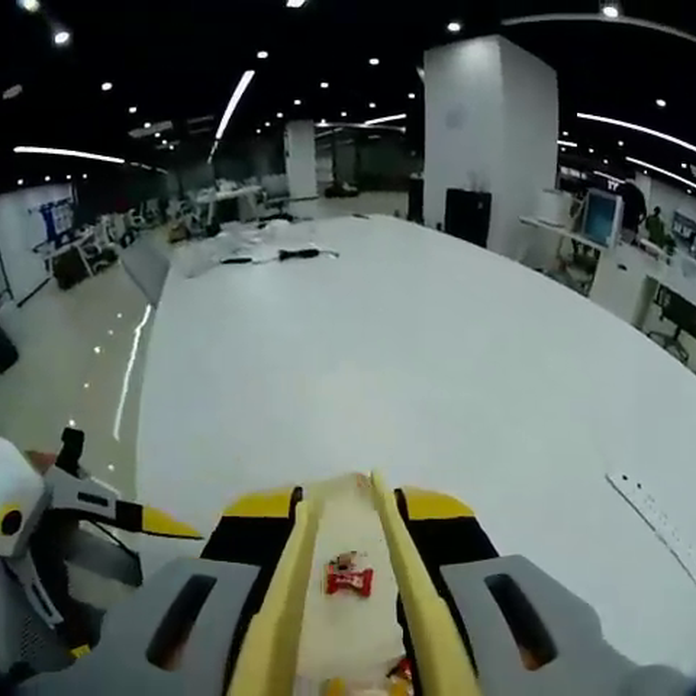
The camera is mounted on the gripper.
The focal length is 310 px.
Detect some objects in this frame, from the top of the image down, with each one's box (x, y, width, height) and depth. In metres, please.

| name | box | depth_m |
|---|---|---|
| black speaker | [407, 178, 16, 45] | 3.233 |
| black speaker | [445, 188, 47, 60] | 2.331 |
| office chair | [557, 241, 43, 55] | 2.589 |
| red wrapped candy | [325, 557, 49, 40] | 0.234 |

